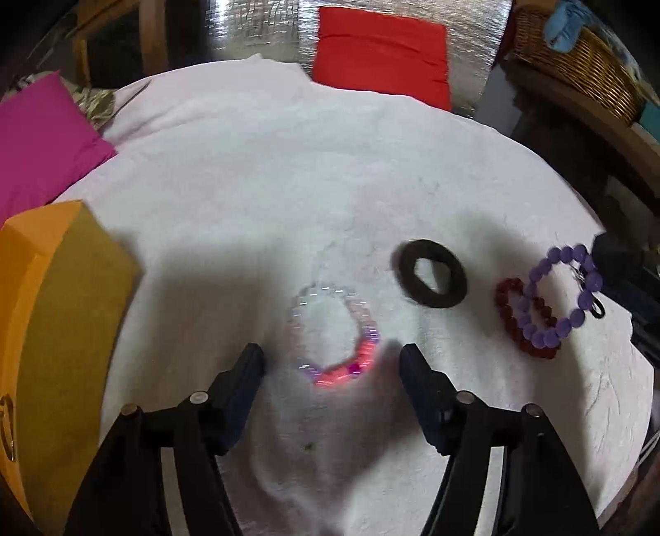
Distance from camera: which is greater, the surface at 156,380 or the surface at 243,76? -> the surface at 243,76
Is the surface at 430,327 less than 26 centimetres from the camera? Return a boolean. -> true
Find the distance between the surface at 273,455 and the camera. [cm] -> roughly 8.9 centimetres
